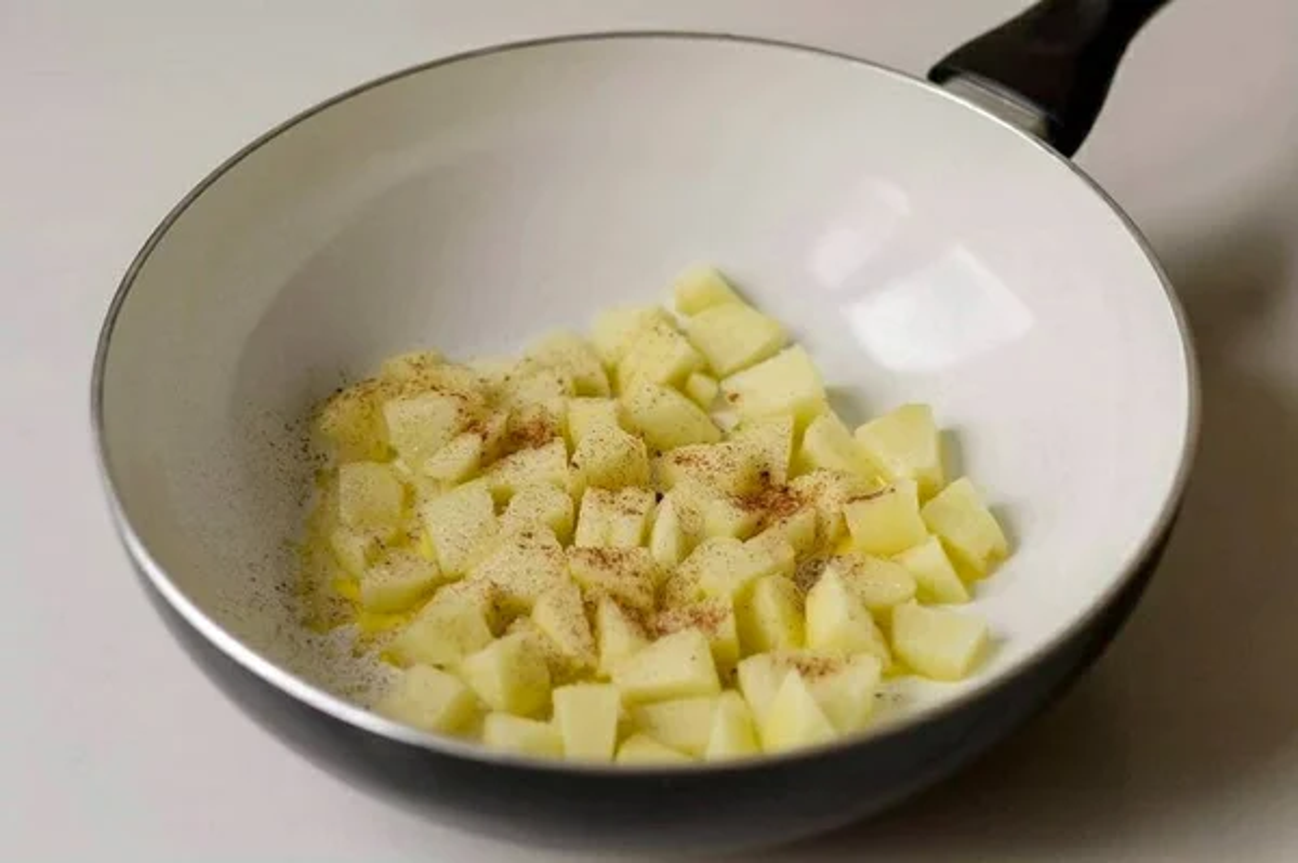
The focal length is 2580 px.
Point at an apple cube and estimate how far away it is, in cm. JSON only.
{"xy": [669, 669], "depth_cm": 56.4}
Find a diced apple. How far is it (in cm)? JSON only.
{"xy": [777, 388], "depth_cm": 65.6}
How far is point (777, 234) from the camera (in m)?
0.697
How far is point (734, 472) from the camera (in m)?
0.624
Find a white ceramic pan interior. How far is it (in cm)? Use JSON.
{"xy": [613, 228], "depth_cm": 70.0}
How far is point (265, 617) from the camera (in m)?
0.591
